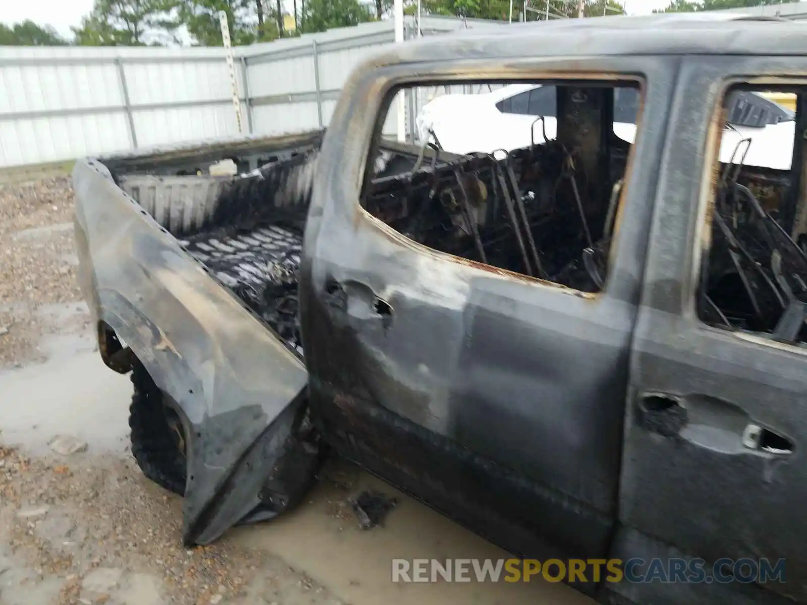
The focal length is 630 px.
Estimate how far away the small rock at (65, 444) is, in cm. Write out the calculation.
Opposite edges: (48, 445), (87, 445)
Actual span ≈ 19.0 cm
Span in pixels = 87 − 48 = 39 px
Distance = focal length × actual span ÷ span in pixels = 630 × 19.0 ÷ 39 = 306.9 cm
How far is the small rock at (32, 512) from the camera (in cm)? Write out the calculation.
Opposite edges: (16, 513), (48, 510)
Actual span ≈ 13.6 cm
Span in pixels = √((48 − 16)² + (513 − 510)²) = 32 px
Distance = focal length × actual span ÷ span in pixels = 630 × 13.6 ÷ 32 = 267.8 cm
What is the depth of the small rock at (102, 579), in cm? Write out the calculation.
Opposite edges: (82, 580), (120, 580)
Actual span ≈ 13.9 cm
Span in pixels = 120 − 82 = 38 px
Distance = focal length × actual span ÷ span in pixels = 630 × 13.9 ÷ 38 = 230.4 cm
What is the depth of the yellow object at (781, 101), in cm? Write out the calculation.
Opposite edges: (760, 93), (796, 95)
Actual span ≈ 27.6 cm
Span in pixels = √((796 − 760)² + (95 − 93)²) = 36 px
Distance = focal length × actual span ÷ span in pixels = 630 × 27.6 ÷ 36 = 483.0 cm
